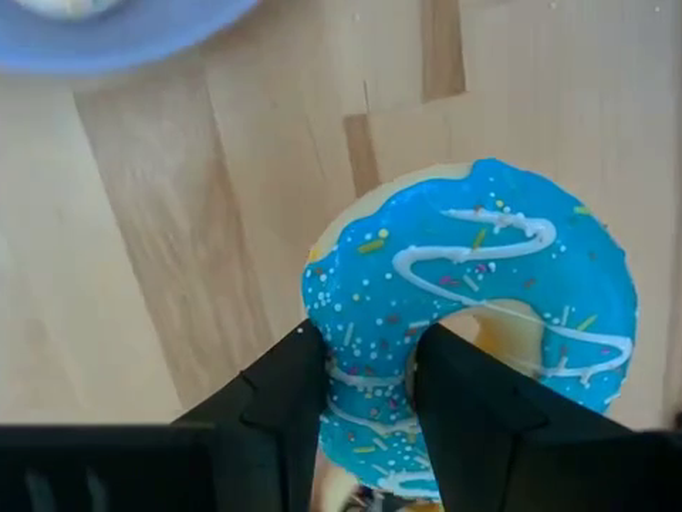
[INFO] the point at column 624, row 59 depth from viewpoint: 15.7 cm
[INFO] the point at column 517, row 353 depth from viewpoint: 10.1 cm
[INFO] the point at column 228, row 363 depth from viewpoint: 18.9 cm
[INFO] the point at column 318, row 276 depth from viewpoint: 9.6 cm
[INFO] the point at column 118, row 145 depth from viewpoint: 15.8 cm
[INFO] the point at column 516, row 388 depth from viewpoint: 7.0 cm
